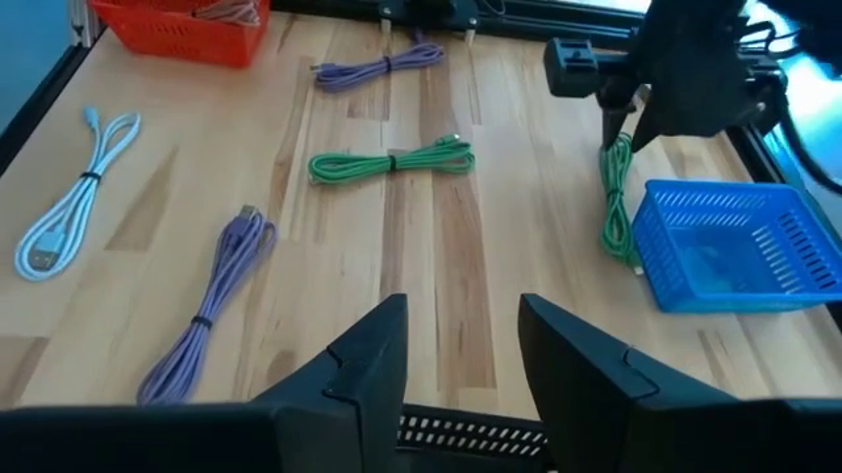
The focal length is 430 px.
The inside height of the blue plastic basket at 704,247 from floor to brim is 6 cm.
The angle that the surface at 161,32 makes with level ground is 86 degrees.
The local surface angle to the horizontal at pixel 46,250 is 10 degrees.
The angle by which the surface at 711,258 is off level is 3 degrees.
